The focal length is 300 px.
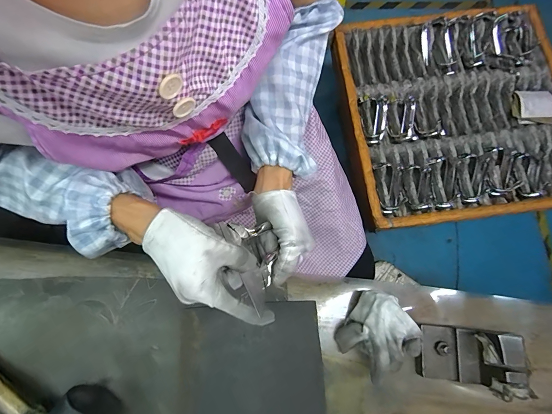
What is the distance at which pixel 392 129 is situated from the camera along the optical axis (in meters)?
0.755

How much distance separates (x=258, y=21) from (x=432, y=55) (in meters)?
0.768

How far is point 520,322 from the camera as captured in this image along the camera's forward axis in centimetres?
39.9

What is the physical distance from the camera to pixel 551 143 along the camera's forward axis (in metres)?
0.745

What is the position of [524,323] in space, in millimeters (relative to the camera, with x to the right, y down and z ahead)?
(331, 156, 399)

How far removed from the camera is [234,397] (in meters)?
0.359

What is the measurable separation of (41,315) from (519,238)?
1693 mm

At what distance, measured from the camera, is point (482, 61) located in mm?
803

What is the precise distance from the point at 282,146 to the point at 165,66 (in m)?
0.158

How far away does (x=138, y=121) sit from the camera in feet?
0.772

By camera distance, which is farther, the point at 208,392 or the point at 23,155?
the point at 208,392

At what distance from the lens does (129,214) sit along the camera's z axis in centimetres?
28.3

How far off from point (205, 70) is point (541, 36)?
3.334ft

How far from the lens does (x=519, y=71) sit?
2.521ft

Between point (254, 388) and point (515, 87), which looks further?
point (515, 87)

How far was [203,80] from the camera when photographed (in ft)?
0.799

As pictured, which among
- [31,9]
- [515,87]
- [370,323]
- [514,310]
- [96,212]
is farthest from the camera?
[515,87]

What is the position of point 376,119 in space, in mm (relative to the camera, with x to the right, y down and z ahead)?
(257, -224, 765)

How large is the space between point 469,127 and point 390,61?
267 millimetres

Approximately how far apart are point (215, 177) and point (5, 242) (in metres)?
0.321

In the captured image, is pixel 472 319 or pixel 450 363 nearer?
pixel 450 363

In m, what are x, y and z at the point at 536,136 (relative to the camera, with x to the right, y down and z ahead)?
(0.648, -0.176, 0.743)

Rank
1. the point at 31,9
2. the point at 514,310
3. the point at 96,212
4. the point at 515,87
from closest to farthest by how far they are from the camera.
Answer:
the point at 31,9
the point at 96,212
the point at 514,310
the point at 515,87
